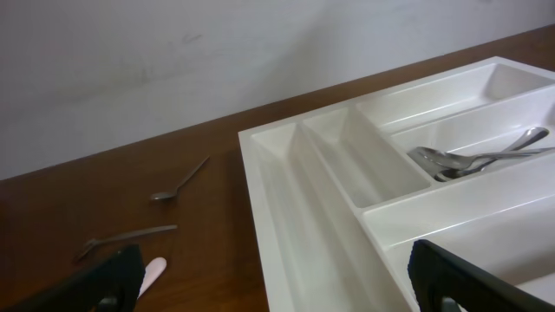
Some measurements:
hand lateral shift for the metal spoon seen at (165, 195)	left 169 mm
the metal spoon seen at (165, 195) depth (from camera)	417 mm
fingertip-to-tray seen at (348, 200) distance	184 mm
